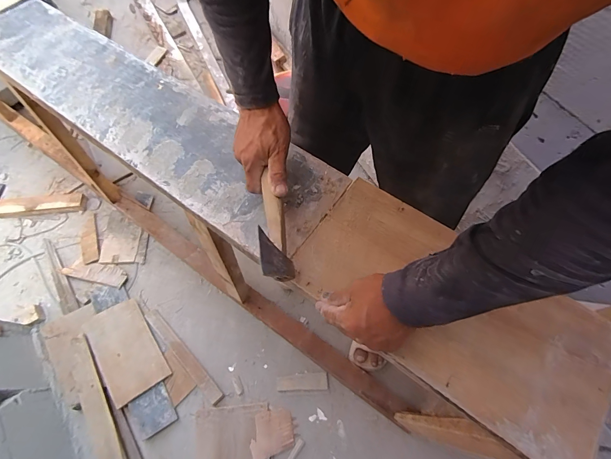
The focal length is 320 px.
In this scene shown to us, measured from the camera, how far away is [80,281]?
1.093 meters

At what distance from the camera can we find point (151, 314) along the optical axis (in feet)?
3.408

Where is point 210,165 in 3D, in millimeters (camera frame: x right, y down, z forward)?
(-165, -110, 553)

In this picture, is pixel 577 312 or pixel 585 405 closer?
pixel 585 405

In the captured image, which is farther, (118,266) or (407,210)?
(118,266)

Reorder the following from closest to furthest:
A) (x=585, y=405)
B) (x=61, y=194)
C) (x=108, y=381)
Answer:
1. (x=585, y=405)
2. (x=108, y=381)
3. (x=61, y=194)

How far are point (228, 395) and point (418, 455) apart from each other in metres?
0.558

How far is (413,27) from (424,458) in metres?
1.034

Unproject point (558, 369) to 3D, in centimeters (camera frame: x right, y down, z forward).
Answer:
(32.2, 17.8, 40.6)

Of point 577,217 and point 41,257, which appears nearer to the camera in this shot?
point 577,217

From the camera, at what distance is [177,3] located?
1737mm

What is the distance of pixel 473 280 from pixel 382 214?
233 mm

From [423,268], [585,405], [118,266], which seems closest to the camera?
[423,268]

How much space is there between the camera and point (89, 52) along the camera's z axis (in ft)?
2.220

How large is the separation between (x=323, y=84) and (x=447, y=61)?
254 mm

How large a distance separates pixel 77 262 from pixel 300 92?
3.420ft

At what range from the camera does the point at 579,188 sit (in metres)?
0.221

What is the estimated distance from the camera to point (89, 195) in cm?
123.5

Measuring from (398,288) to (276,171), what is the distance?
8.64 inches

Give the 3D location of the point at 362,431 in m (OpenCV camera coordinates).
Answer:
(0.163, 0.575, 0.906)

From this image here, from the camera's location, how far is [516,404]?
0.387 meters

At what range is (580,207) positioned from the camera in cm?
22.1

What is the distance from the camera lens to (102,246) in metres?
1.131
